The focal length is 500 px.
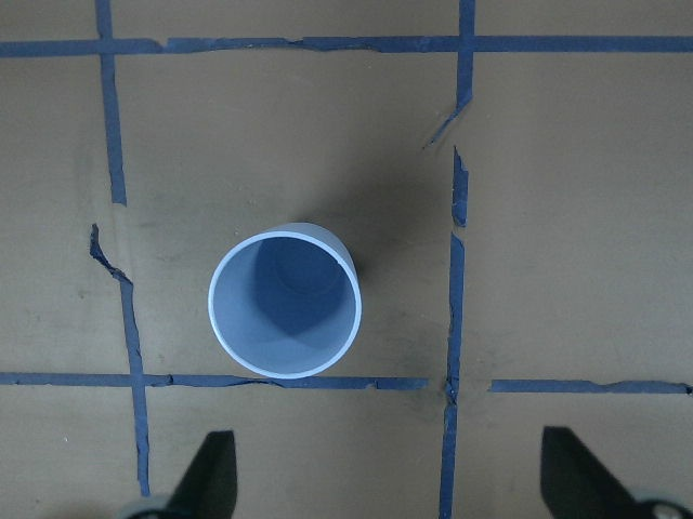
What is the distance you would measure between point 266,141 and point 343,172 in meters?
0.056

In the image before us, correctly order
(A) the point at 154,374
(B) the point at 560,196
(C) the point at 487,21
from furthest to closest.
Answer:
(A) the point at 154,374 → (B) the point at 560,196 → (C) the point at 487,21

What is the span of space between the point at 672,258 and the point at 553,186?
0.100 m

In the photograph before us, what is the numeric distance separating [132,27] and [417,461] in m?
0.367

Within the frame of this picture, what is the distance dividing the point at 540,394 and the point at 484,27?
0.850ft

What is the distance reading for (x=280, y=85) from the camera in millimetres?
329

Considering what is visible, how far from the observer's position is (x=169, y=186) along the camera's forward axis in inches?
13.57

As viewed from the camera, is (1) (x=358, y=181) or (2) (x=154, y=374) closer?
(1) (x=358, y=181)

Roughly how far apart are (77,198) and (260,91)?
0.489 feet

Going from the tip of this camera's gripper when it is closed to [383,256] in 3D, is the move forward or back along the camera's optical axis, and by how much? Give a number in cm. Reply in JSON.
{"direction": "forward", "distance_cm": 19.2}

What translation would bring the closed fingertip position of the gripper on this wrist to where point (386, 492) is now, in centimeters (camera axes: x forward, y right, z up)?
(23.1, 1.5, -12.5)

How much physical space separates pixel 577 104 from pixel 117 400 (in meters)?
0.391

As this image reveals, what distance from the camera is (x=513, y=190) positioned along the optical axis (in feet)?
1.111

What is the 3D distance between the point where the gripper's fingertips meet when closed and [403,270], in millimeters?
201

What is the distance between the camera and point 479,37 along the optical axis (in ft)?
1.047

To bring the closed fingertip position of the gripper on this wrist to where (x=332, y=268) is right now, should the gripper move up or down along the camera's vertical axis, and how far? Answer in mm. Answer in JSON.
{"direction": "up", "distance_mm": 51}

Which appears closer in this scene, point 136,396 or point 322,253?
point 322,253

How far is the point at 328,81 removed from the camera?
0.327m

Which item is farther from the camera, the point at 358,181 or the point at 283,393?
the point at 283,393

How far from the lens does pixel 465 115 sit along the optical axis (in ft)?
1.080

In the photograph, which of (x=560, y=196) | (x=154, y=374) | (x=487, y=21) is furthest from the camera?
(x=154, y=374)

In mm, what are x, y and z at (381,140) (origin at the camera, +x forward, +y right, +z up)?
(334, 19, 78)

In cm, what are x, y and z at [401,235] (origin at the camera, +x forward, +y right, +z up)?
(34.7, 3.3, 1.4)

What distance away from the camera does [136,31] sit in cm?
32.4

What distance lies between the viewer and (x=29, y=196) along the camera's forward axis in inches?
13.73

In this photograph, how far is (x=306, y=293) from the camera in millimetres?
356

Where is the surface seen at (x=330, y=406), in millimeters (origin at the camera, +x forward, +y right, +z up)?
(376, -17, -113)
